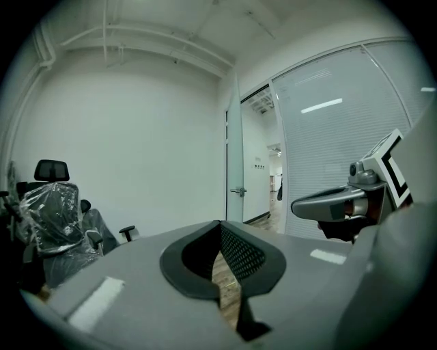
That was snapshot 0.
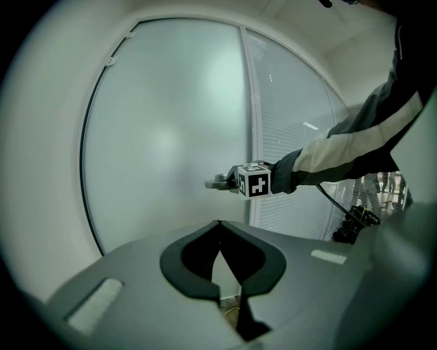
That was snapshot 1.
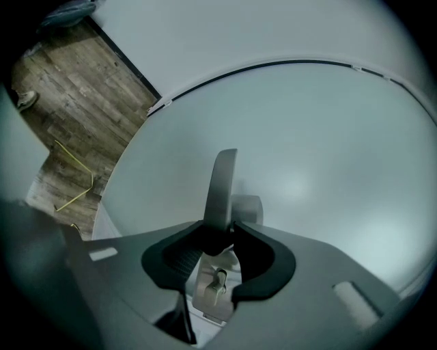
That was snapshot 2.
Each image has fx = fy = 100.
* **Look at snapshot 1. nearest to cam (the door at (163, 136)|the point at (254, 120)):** The door at (163, 136)
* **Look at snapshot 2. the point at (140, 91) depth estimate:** 67 cm
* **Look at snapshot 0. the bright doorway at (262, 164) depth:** 235 cm
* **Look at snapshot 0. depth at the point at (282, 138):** 85 cm
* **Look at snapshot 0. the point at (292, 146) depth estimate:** 79 cm
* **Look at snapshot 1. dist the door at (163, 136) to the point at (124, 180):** 24 cm
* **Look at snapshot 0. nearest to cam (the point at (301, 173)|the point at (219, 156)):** The point at (301, 173)
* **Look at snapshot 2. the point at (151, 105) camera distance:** 80 cm
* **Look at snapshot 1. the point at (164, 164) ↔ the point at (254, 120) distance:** 44 cm
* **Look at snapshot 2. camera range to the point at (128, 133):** 66 cm
